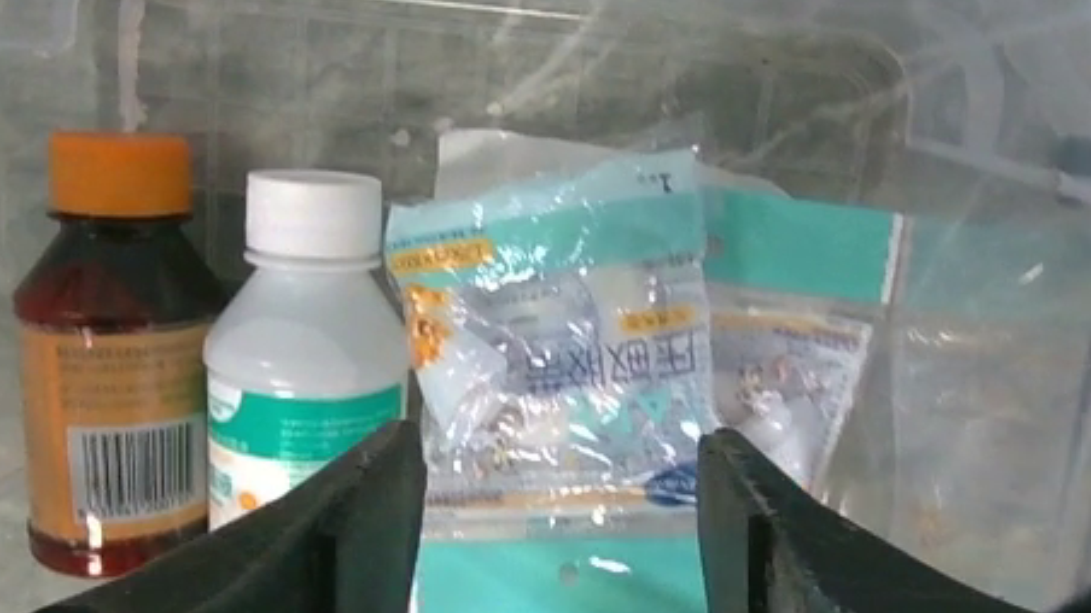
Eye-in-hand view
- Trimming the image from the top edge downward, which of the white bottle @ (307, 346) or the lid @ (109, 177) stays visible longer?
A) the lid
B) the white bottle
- B) the white bottle
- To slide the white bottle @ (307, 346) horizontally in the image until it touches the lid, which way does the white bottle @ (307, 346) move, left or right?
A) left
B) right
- A) left
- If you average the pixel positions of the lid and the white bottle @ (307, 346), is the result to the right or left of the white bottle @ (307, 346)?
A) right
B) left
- B) left
